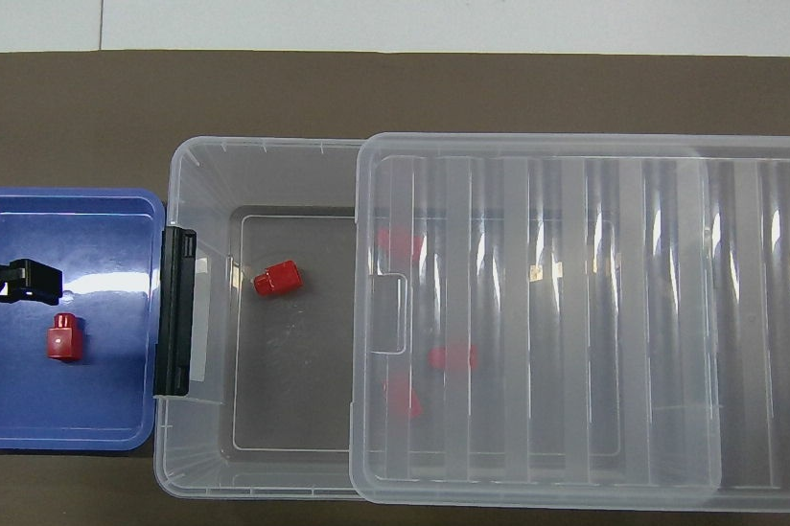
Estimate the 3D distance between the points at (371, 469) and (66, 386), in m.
0.436
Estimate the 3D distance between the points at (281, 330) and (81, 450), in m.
0.293
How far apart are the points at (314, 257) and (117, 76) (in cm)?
36.7
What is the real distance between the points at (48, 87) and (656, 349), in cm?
84.1
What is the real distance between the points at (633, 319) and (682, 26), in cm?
49.4
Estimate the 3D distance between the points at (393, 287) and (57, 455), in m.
0.482
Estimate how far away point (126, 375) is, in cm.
84.4
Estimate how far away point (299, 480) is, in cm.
83.9
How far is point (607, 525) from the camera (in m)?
0.830
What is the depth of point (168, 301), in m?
0.690
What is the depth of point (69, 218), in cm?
87.1
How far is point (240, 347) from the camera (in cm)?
85.2
